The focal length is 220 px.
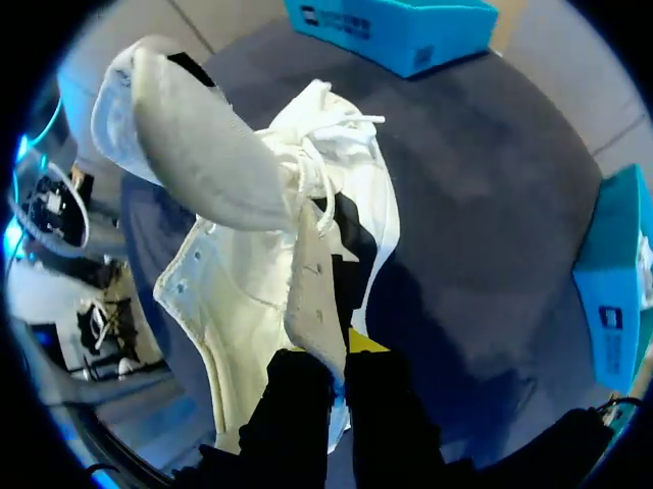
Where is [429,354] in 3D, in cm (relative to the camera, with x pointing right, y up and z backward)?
(10.2, -11.9, -21.2)

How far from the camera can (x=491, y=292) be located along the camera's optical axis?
208mm

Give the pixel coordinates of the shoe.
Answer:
(245, 295)

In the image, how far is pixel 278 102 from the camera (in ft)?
0.92

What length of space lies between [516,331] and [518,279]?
0.227ft

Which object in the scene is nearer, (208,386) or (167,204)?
(208,386)

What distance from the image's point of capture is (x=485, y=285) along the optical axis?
21.0cm

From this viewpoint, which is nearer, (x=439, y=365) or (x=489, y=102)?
(x=439, y=365)

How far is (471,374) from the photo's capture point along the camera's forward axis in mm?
199

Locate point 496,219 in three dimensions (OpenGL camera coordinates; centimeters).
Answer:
(19.4, 3.9, -21.5)

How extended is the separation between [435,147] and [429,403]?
33.0cm

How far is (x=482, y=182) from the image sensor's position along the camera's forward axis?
0.730 ft

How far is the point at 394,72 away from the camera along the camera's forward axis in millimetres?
254

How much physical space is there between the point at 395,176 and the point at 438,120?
119 mm

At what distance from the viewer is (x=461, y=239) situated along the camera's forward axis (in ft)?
0.72

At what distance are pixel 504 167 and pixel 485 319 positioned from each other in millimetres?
207

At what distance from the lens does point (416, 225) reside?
0.755 ft

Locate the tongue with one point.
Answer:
(194, 143)
